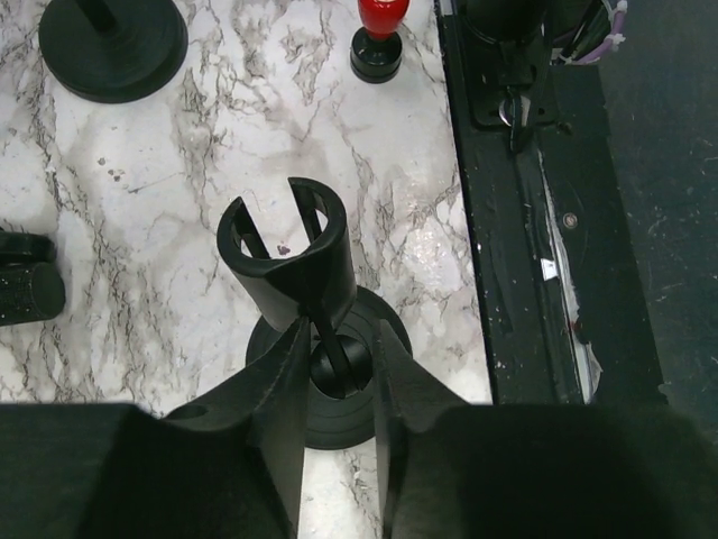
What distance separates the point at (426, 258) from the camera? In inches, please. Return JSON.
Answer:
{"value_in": 13.0}
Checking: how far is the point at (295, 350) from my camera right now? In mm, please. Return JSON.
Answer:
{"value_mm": 113}
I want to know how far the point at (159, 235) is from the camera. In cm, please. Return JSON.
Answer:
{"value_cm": 32.2}
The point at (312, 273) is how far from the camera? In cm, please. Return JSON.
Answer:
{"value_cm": 13.2}
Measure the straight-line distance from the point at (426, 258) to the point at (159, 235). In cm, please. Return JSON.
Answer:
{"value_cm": 19.8}
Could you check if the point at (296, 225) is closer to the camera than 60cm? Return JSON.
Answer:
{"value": true}
